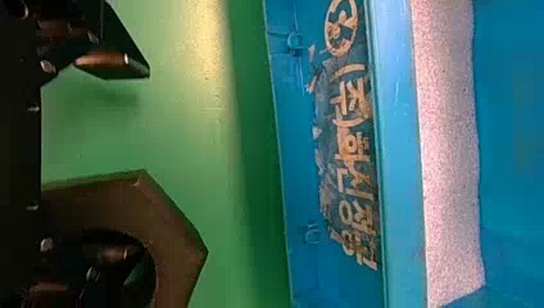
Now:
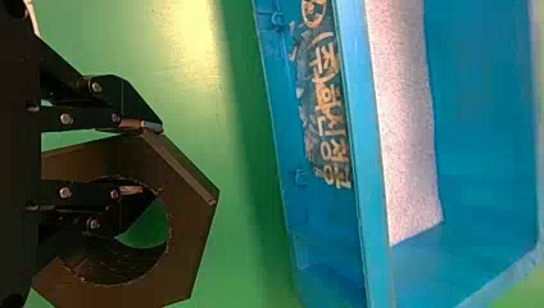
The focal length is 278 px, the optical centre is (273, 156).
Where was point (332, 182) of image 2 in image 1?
[352, 254]
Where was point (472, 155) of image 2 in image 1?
[530, 213]
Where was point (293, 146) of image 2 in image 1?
[305, 197]
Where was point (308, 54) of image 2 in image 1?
[330, 88]
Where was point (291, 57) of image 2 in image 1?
[309, 88]
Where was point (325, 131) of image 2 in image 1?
[346, 188]
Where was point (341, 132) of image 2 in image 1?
[368, 197]
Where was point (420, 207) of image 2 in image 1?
[458, 268]
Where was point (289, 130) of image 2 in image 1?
[301, 176]
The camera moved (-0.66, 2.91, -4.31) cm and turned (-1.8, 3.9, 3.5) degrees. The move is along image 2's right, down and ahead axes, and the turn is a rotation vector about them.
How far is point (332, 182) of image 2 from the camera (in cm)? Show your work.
Same point in image 1: (352, 254)
Lens distortion: small
Without the rotation = (352, 254) rotated by (1.8, -3.9, -3.5) degrees = (337, 238)
Shift in y = 238 − 182 = 56 px
Pixels from centre = 238 − 156 = 82 px
Depth = (focal length × move down − pixels from centre × move ahead) ÷ shift = (278 × 2.91 − 82 × (-4.31)) ÷ 56 = (808.98 − (-353.42)) ÷ 56 = 1162.4 ÷ 56 = 20.8 cm
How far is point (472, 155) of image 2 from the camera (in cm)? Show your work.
Same point in image 1: (530, 213)
Lens distortion: small
Without the rotation = (530, 213) rotated by (1.8, -3.9, -3.5) degrees = (498, 187)
Shift in y = 187 − 155 = 32 px
Pixels from centre = 187 − 156 = 31 px
Depth = (focal length × move down − pixels from centre × move ahead) ÷ shift = (278 × 2.91 − 31 × (-4.31)) ÷ 32 = (808.98 − (-133.61)) ÷ 32 = 942.59 ÷ 32 = 29.5 cm
